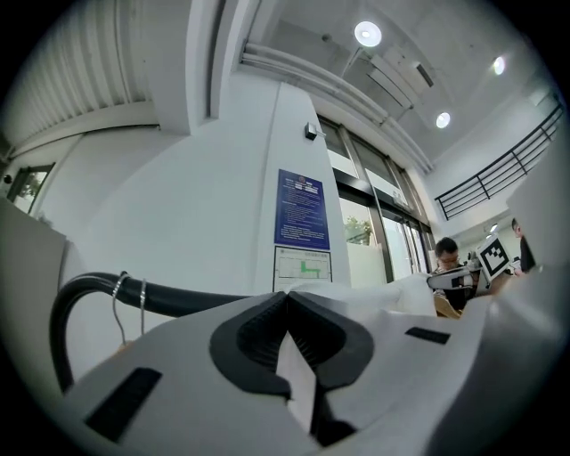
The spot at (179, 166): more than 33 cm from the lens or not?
Yes
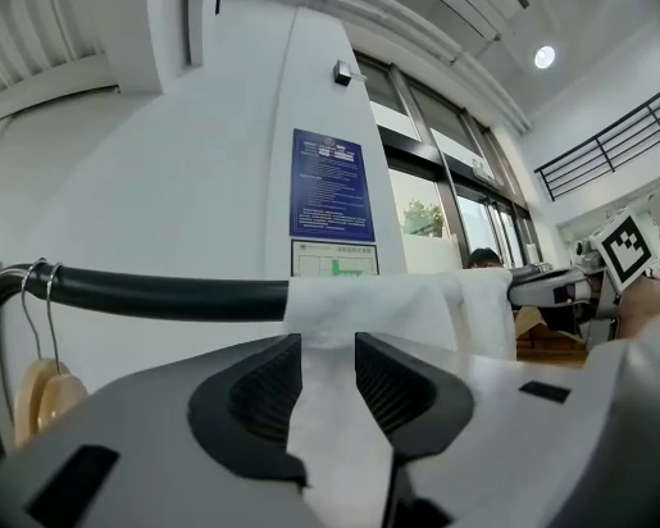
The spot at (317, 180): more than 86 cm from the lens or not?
No
